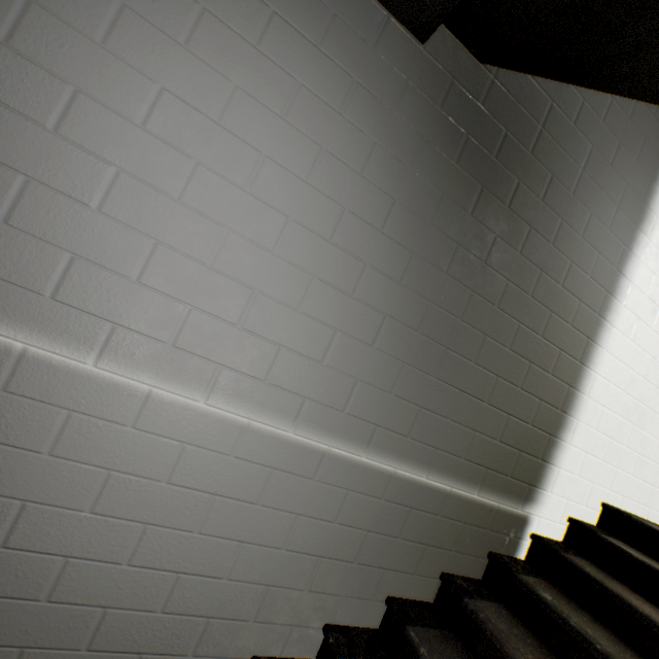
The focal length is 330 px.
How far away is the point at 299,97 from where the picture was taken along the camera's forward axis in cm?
133

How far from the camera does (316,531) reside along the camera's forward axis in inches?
60.6

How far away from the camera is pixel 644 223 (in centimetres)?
222

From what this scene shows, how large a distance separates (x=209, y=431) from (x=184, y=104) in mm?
1234

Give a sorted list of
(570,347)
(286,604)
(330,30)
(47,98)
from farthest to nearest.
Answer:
(570,347), (286,604), (330,30), (47,98)

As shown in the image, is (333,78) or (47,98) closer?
(47,98)

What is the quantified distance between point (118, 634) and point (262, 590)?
549 millimetres

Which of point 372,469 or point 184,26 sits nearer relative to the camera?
point 184,26

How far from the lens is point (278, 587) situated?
1495mm

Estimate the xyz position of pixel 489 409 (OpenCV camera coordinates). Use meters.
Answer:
(0.91, 0.45, 1.86)

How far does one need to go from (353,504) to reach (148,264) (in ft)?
4.56

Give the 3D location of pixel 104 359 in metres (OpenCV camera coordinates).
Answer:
(-0.80, 0.11, 1.17)

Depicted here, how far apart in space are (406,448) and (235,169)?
1.50 metres

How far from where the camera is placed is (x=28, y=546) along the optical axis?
3.75 ft

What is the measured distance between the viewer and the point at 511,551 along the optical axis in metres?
2.04

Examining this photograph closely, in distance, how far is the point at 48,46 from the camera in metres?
1.04

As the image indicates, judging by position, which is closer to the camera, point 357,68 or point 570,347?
point 357,68

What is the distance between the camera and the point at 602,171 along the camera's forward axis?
6.64ft

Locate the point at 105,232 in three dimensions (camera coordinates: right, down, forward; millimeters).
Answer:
(-775, -337, 1141)

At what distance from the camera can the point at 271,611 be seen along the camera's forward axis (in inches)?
58.8

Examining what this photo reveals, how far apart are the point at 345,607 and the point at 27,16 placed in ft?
8.62

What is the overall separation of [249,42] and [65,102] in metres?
0.68

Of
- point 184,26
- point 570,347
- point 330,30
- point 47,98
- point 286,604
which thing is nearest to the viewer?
point 47,98
